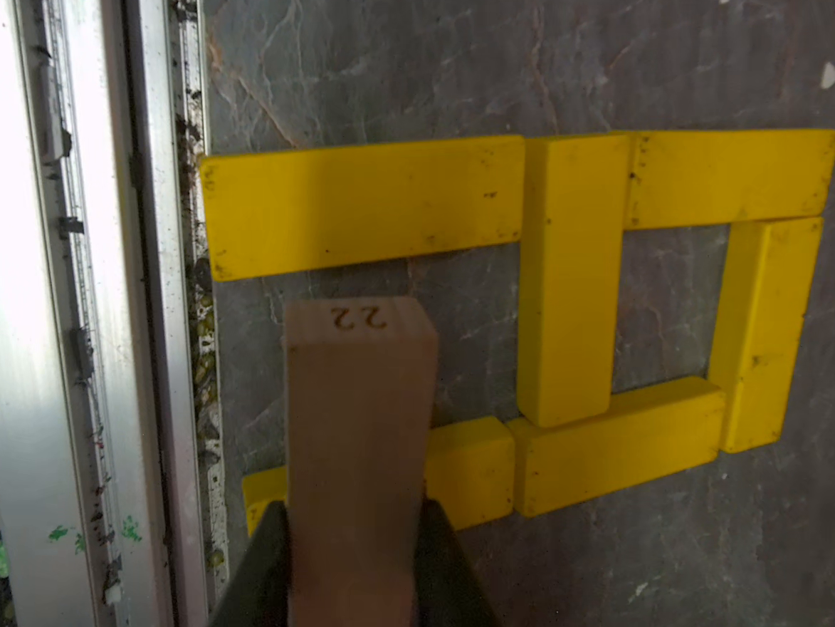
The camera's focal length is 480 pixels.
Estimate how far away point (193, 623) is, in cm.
16.5
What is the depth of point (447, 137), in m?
0.147
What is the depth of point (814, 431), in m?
0.238
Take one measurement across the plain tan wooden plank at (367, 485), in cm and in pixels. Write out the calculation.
Actual size ~ 2.4 cm
Edges: (289, 487), (422, 485)
Size in pixels = sqrt((422 - 289)**2 + (487 - 485)**2) = 133 px
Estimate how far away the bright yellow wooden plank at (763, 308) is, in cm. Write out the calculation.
Actual size ~ 8.9 cm
Edges: (741, 450), (777, 222)
Size in pixels = sqrt((777 - 741)**2 + (450 - 222)**2) = 231 px
Depth = focal length * actual size / size in pixels = 480 * 8.9 / 231 = 18.5 cm
